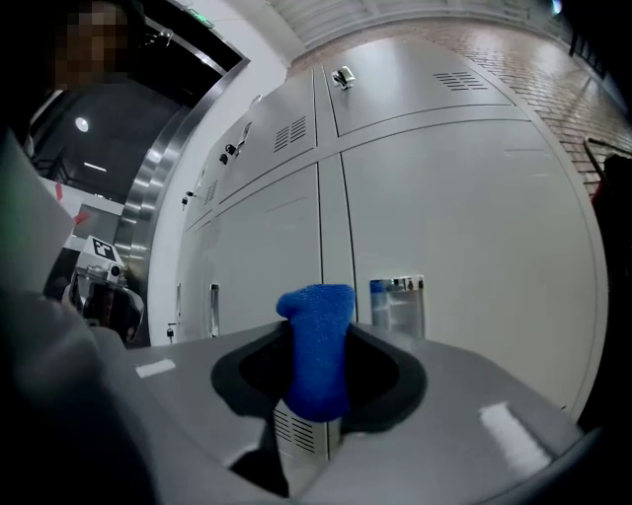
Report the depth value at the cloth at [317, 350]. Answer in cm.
7.8

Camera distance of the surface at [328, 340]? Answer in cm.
8.0

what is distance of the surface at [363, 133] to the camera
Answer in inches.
5.3

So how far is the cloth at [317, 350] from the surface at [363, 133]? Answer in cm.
20.0

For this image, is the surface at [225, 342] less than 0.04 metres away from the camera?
no

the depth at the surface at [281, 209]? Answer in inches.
6.9

